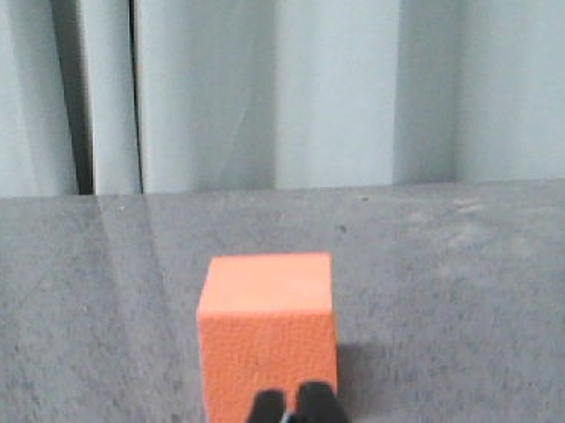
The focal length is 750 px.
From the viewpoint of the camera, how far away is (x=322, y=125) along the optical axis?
2.215 feet

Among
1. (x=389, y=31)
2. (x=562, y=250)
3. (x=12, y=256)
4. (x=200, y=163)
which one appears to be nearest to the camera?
(x=562, y=250)

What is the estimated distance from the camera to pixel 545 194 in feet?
2.094

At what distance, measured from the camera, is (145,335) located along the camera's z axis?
1.405 feet

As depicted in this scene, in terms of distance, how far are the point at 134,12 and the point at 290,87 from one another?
5.80 inches

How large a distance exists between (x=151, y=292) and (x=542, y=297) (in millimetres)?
244

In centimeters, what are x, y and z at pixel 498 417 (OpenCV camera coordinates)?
(9.8, 9.3, 33.6)

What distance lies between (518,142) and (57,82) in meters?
0.418

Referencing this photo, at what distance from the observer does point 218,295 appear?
0.331m

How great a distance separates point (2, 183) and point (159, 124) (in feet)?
0.537

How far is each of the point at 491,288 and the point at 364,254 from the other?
0.098 meters

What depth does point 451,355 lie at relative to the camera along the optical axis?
389 millimetres

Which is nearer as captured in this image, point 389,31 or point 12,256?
point 12,256

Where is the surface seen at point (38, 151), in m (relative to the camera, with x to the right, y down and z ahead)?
(-0.221, -0.054, 0.687)

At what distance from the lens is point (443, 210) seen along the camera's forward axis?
60.9 centimetres

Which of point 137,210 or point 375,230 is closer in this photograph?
point 375,230

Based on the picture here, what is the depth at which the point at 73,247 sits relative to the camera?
0.571 metres

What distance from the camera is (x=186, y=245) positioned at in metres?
0.564

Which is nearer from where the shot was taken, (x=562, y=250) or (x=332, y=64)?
(x=562, y=250)

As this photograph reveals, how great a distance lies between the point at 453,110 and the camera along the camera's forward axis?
68.4 cm

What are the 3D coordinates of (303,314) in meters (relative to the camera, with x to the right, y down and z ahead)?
(0.009, 0.043, 0.314)

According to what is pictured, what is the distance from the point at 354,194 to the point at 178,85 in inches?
7.14

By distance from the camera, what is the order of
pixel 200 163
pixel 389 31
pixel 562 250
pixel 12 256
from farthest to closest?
pixel 200 163
pixel 389 31
pixel 12 256
pixel 562 250
